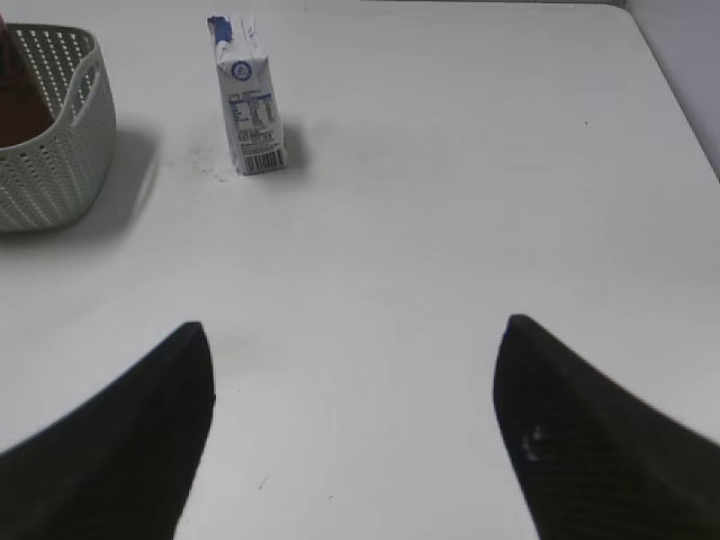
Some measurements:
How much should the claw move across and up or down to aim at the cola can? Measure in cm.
Left: 22 centimeters, up: 1 centimeter
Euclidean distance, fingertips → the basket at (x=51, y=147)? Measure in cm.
32 centimeters
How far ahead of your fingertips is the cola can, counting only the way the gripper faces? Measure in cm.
29 centimeters
